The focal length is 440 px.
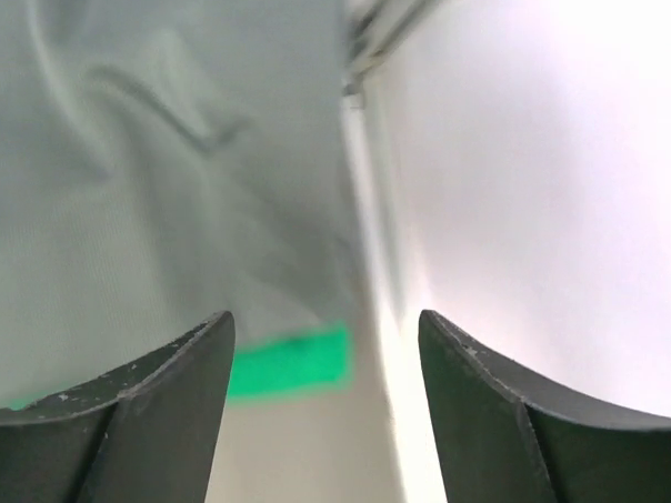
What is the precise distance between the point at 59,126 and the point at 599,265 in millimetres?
244

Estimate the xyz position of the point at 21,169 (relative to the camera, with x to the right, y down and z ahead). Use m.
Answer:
(-0.140, -0.037, 0.193)

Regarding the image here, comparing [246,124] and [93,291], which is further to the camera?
[246,124]

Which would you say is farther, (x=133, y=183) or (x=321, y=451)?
(x=321, y=451)

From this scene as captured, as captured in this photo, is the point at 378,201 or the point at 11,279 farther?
the point at 378,201

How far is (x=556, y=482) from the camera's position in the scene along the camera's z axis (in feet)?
0.193

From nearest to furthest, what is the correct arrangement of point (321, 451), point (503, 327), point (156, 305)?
point (156, 305), point (503, 327), point (321, 451)

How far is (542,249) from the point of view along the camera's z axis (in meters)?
0.204

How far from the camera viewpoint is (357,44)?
0.318 metres

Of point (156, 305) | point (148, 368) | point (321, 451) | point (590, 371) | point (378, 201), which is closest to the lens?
point (148, 368)

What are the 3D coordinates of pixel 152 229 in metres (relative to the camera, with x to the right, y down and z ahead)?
(-0.089, -0.011, 0.213)

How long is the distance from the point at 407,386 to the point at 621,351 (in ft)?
0.500

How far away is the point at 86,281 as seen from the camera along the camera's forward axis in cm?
19.9

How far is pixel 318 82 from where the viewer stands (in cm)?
25.8

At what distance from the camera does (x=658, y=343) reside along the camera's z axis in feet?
0.523

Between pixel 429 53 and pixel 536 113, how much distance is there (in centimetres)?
9.9

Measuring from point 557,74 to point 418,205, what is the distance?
0.401ft

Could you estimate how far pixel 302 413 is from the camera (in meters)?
0.273

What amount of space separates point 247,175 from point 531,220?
146 mm

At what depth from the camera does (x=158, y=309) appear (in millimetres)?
209

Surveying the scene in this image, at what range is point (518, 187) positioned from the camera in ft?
0.701

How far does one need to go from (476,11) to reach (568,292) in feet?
0.508

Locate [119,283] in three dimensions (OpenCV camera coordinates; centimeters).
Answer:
(-10.2, 1.5, 20.4)
